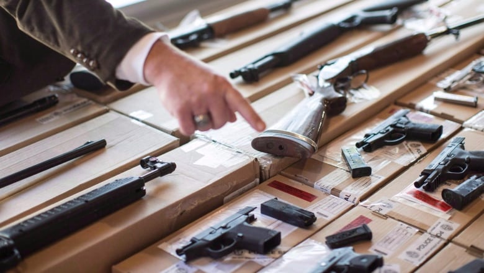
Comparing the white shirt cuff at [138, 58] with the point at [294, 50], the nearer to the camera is the white shirt cuff at [138, 58].
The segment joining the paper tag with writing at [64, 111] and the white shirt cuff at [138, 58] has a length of 1.6 ft.
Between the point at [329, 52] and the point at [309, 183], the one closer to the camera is the point at [309, 183].
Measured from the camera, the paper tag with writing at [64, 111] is 6.0 ft away.
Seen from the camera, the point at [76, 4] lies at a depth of 4.7 ft.
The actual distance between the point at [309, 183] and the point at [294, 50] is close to 1.7 ft.
